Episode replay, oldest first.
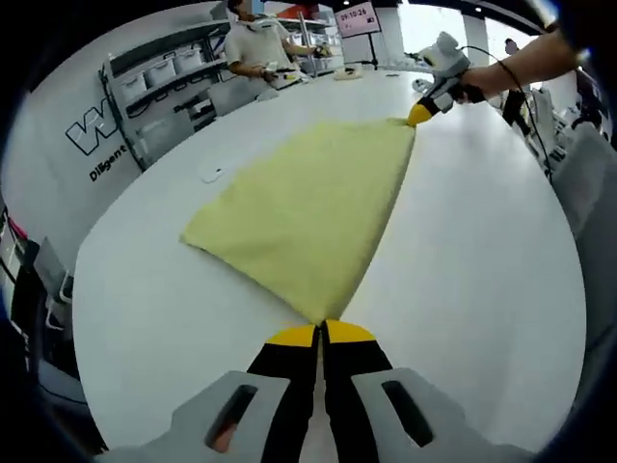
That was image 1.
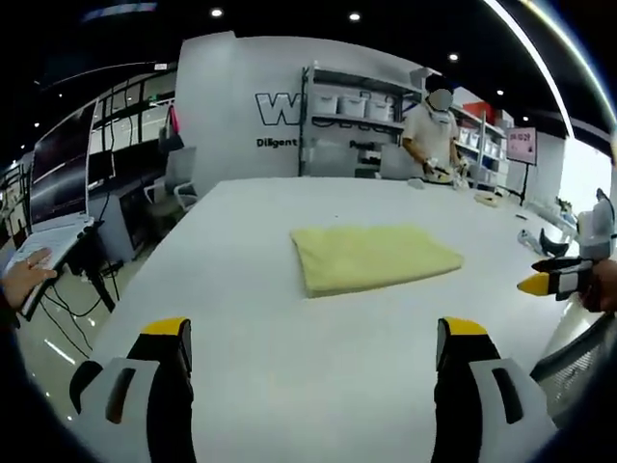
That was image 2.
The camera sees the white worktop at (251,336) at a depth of 22.2 centimeters.
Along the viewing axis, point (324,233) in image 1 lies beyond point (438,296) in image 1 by 5.2 centimeters.
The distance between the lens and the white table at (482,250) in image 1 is 13.2 centimeters.
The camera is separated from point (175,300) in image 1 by 16.3 centimeters.
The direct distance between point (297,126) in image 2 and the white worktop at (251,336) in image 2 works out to 268.1 centimeters.
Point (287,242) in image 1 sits 17.0 centimeters from the camera.
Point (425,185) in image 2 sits 117.8 centimeters from the camera.
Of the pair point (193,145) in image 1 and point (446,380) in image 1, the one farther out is point (193,145) in image 1.
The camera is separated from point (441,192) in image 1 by 18.8 centimeters.
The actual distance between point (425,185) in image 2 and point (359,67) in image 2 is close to 227.2 centimeters.
